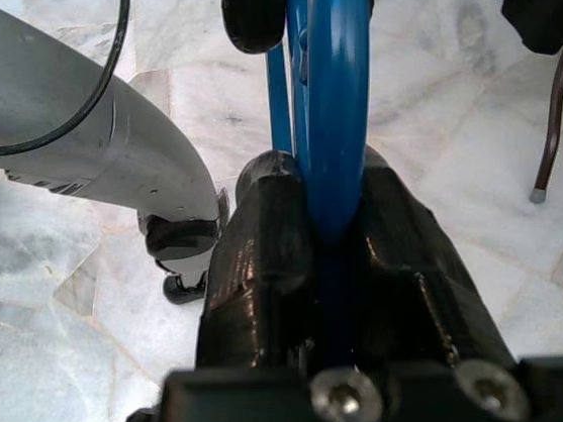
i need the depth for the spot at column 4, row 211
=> Roughly 880 mm.
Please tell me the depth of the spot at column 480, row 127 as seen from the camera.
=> Roughly 872 mm.
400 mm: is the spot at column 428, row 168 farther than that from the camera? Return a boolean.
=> True
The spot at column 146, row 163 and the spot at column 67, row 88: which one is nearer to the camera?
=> The spot at column 67, row 88.
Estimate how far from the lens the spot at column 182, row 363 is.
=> Roughly 718 mm.
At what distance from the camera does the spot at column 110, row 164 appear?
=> Roughly 268 mm.
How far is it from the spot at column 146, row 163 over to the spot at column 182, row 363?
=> Roughly 532 mm.
